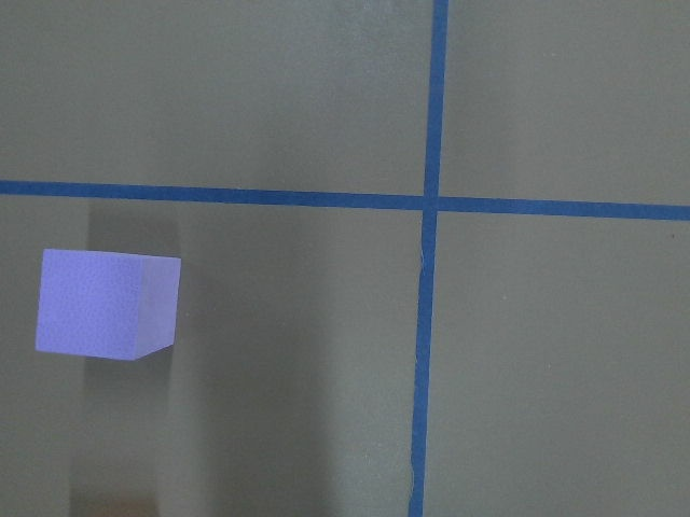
Depth estimate for the purple block at pixel (102, 305), please.
About 29.1 cm.
What distance separates the point at (413, 340) from the camera?
About 34.5 cm.
Is the point at (181, 382) less than 20 cm out from the lens?
No.
